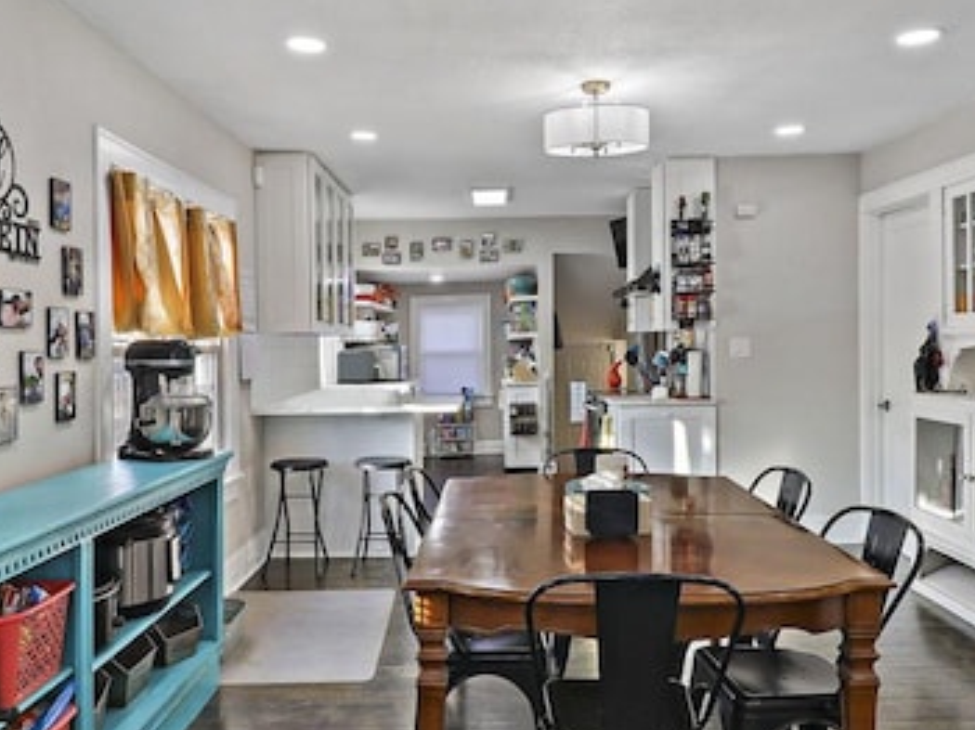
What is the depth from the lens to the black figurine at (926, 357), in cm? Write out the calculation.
Edges: (935, 321), (923, 393)
Actual span across the line of sight ≈ 38.9 cm
Apparent span = √((935 − 923)² + (393 − 321)²) = 73 px
Focal length ≈ 890 px
Distance = focal length × actual span / apparent span = 890 × 38.9 / 73 = 474.3 cm
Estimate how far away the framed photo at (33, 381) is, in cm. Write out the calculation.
Edges: (31, 351), (32, 405)
Actual span across the line of sight ≈ 17.5 cm
Apparent span = √((32 − 31)² + (405 − 351)²) = 54 px
Distance = focal length × actual span / apparent span = 890 × 17.5 / 54 = 288.4 cm
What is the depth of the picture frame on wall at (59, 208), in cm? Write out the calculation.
Edges: (60, 178), (60, 232)
Actual span across the line of sight ≈ 18.7 cm
Apparent span = 232 − 178 = 54 px
Distance = focal length × actual span / apparent span = 890 × 18.7 / 54 = 308.2 cm
